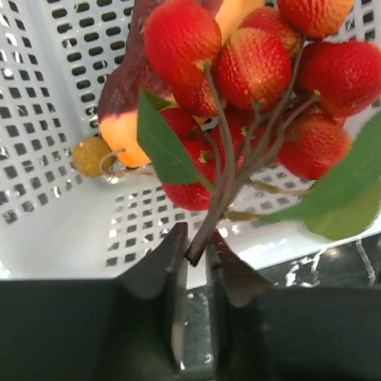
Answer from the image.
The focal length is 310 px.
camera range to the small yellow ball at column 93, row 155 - 21.5 cm
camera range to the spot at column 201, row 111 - 17.1 cm
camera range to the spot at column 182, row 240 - 12.7 cm
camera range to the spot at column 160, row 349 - 7.7 cm
